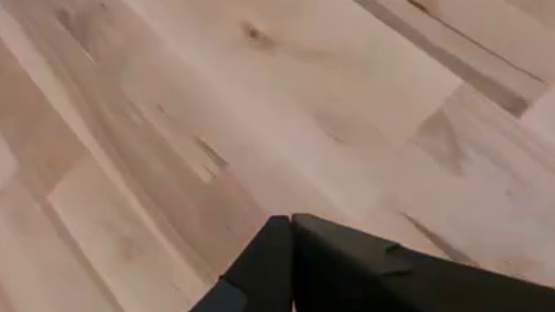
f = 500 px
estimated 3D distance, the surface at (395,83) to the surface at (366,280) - 21.2 cm.
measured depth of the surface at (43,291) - 30.9 cm.
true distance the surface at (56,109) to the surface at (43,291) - 12.2 cm.
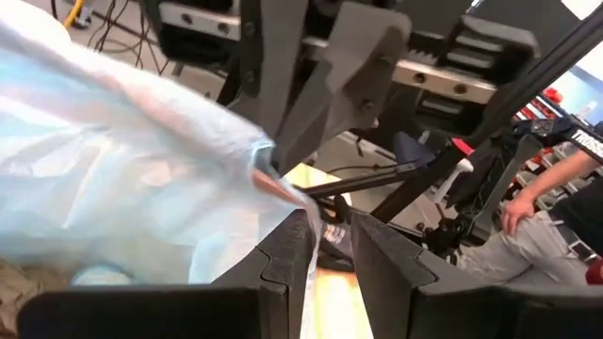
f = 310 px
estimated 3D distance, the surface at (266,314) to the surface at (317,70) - 9.4 cm.
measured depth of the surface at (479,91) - 14.2 cm.
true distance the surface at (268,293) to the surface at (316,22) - 12.7 cm.
